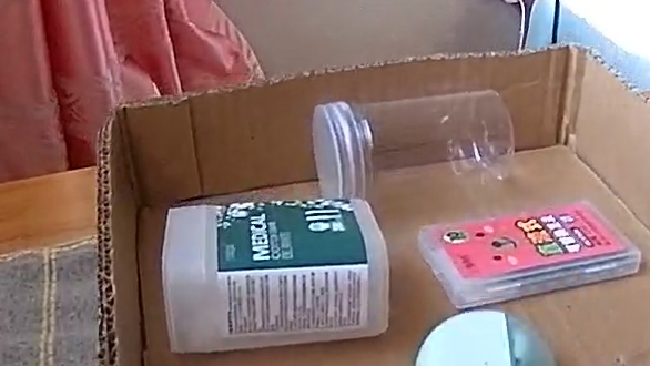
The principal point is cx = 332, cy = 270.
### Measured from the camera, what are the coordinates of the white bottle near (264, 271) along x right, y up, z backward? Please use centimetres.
[-1.7, -0.1, -29.7]

